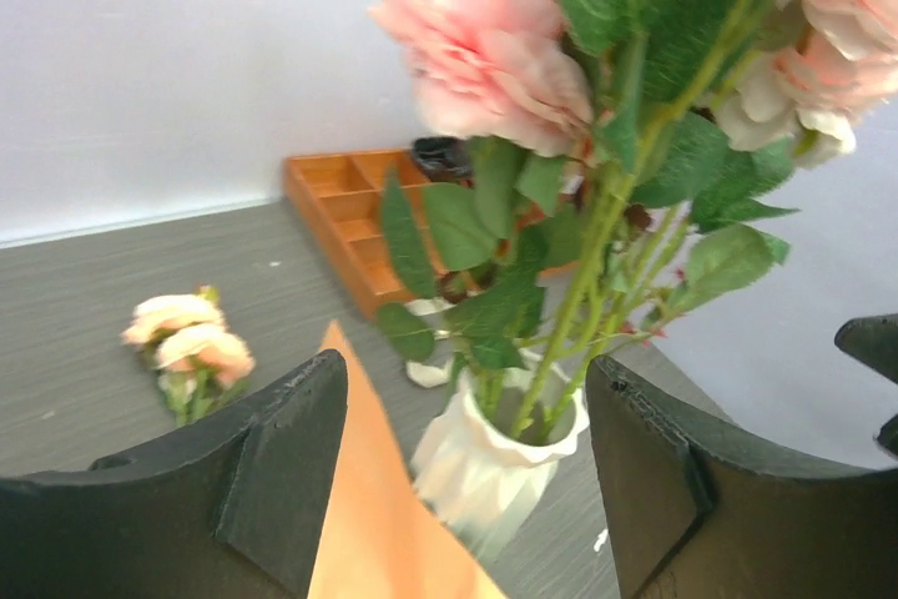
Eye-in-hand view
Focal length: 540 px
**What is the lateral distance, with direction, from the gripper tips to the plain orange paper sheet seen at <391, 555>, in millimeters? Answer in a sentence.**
To be in line with the plain orange paper sheet seen at <391, 555>, the fingertips should slide 59mm left.

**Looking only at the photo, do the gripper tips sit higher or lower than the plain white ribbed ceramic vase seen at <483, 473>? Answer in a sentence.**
The gripper tips are higher in the photo.

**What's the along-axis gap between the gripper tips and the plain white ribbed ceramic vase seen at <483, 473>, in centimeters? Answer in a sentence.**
Counting only the direction the gripper points, the plain white ribbed ceramic vase seen at <483, 473> is ahead of the jaw tips by 2.8cm.

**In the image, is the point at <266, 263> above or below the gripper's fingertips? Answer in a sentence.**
In the image, the point at <266, 263> is above the gripper's fingertips.

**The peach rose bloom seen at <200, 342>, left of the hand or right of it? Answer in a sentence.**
To grasp the peach rose bloom seen at <200, 342>, the jaws have to slide left.

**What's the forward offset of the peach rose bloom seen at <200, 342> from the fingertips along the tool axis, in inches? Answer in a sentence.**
The approach depth from the fingertips to the peach rose bloom seen at <200, 342> is about 7.3in.

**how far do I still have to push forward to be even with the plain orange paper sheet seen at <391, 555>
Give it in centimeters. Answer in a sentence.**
The fingertips would draw even with the plain orange paper sheet seen at <391, 555> after a forward move of 3.0cm.

